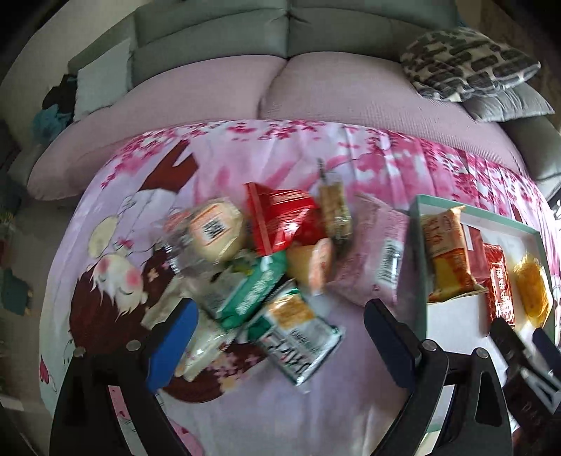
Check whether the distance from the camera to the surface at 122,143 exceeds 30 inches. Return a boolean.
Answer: False
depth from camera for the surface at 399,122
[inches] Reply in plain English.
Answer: The z-distance from the camera to the surface at 399,122 is 11.9 inches.
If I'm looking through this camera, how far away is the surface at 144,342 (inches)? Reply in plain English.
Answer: The z-distance from the camera to the surface at 144,342 is 2.7 inches.
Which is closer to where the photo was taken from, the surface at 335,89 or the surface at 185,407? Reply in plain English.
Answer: Comparing the surface at 335,89 with the surface at 185,407, the nearer to the camera is the surface at 185,407.
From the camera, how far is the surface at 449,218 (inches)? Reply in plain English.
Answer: The distance from the camera to the surface at 449,218 is 6.0 inches.
